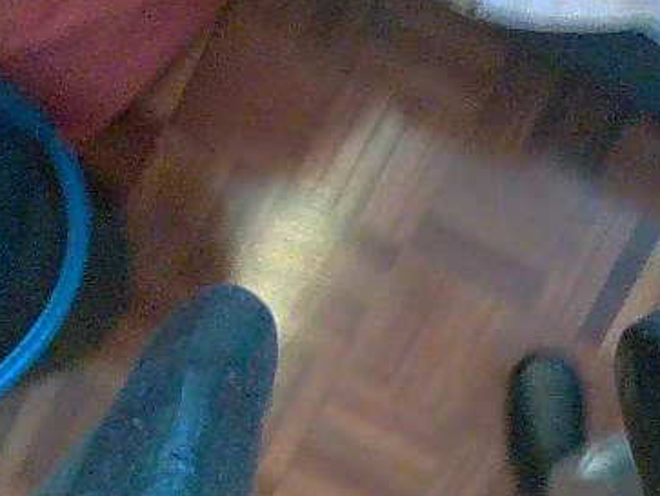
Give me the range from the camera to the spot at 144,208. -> 69.3 centimeters
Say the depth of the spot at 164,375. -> 7.6 centimeters
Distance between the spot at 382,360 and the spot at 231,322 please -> 57.8 centimeters
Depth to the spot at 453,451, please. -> 64.5 centimeters
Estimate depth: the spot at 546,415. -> 60.9 centimeters
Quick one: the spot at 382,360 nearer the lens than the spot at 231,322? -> no
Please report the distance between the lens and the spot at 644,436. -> 9.1 centimeters
